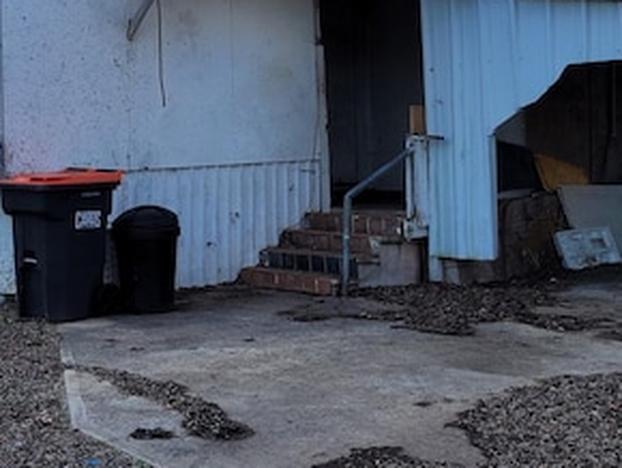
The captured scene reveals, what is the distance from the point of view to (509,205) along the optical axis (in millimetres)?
10040

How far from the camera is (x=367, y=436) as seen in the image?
187 inches

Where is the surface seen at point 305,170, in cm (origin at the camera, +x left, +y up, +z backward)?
(7, 70, -1055)

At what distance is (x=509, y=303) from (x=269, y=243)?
263 centimetres

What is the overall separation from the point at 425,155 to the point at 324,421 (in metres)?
4.89

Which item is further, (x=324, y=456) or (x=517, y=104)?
(x=517, y=104)

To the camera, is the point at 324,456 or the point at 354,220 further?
the point at 354,220

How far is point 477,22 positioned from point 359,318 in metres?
3.14

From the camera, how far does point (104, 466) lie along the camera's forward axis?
423cm

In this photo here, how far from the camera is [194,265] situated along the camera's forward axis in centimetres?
940

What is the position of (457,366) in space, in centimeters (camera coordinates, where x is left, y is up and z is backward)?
(-89, -81, -629)

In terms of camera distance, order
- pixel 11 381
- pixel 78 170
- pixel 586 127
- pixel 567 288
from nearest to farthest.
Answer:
1. pixel 11 381
2. pixel 78 170
3. pixel 567 288
4. pixel 586 127

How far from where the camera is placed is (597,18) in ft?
27.9

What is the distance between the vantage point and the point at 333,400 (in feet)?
17.7

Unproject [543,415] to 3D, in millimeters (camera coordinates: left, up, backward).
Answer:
(-1120, -874, -5056)

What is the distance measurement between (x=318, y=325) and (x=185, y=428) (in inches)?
116

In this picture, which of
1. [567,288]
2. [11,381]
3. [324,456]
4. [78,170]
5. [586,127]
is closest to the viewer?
[324,456]

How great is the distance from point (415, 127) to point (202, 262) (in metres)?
2.47

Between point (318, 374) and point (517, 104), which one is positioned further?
point (517, 104)

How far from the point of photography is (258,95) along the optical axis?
32.8ft

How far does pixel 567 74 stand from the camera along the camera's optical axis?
37.1 feet

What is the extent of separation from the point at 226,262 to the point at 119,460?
5.46 meters

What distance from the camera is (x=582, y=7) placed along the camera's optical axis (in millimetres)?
8544
